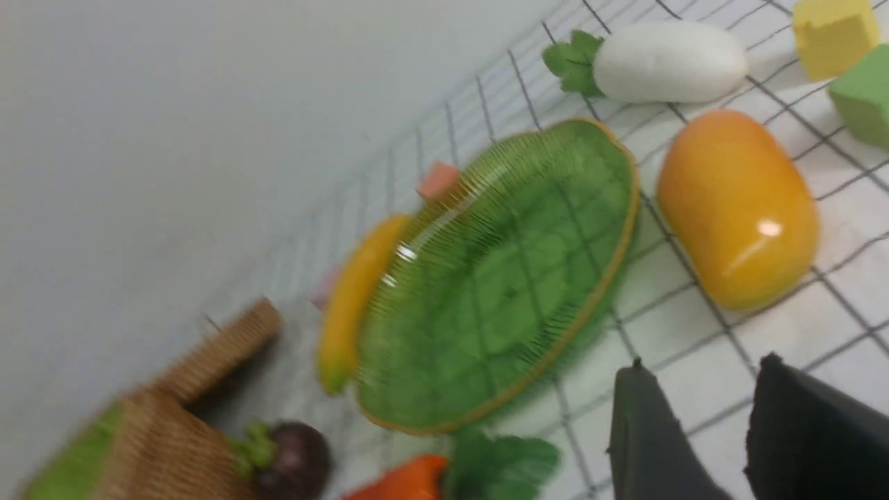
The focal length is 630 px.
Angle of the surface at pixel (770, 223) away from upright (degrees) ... 50 deg
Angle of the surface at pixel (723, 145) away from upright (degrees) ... 74 deg
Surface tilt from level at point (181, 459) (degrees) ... 88 deg
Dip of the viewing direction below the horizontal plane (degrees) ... 28 deg
